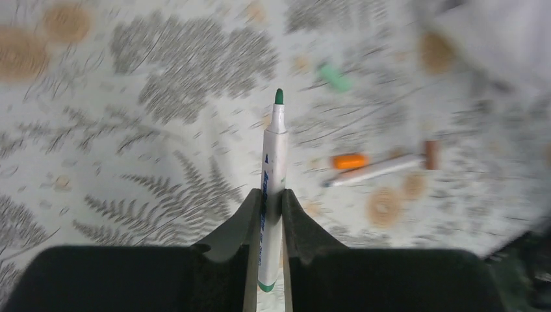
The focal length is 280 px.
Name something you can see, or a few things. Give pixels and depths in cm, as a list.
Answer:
- table (162, 130): 22.0 cm
- green-tipped pen (274, 146): 13.8 cm

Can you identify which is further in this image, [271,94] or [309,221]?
[271,94]

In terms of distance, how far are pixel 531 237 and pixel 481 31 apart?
0.251m

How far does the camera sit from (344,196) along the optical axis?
0.266 m

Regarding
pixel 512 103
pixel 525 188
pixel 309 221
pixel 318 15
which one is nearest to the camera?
pixel 309 221

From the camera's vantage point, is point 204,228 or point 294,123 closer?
point 204,228

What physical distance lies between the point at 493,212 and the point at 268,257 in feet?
0.999

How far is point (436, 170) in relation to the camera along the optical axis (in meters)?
0.296

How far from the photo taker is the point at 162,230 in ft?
0.724

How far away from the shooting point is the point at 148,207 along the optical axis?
21.8 centimetres

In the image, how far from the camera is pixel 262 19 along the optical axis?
0.794 feet

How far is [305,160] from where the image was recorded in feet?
0.834

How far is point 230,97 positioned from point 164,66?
0.056 metres

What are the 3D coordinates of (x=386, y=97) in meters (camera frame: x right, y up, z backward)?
(0.110, 0.060, -0.278)

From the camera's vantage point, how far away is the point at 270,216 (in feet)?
0.478

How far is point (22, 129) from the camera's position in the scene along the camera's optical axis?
0.195 metres

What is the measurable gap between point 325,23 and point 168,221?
22.2 centimetres

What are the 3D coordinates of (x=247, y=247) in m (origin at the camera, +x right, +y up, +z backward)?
(-0.008, -0.024, -0.075)
